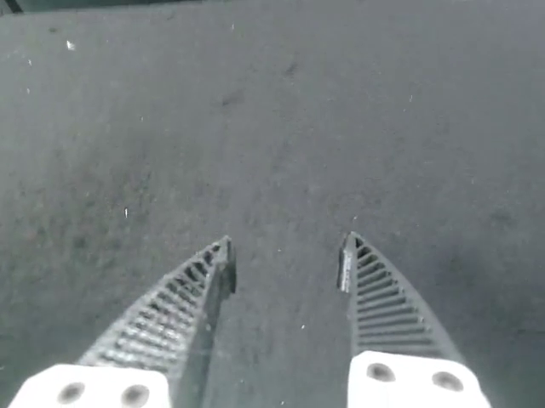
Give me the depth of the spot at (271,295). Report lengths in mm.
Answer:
210 mm.
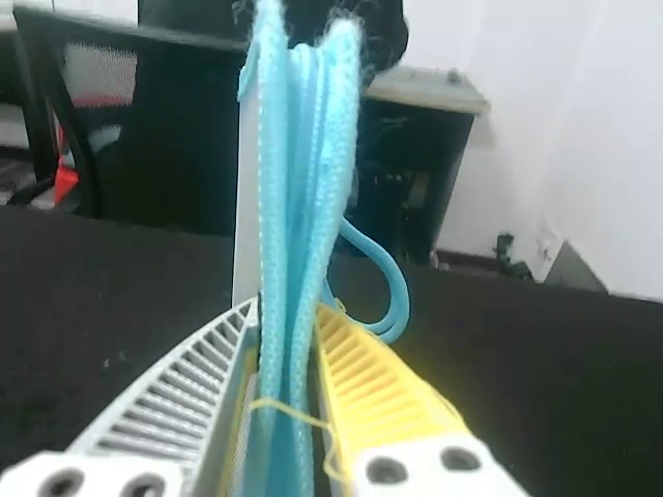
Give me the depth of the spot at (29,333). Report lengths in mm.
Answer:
400 mm.
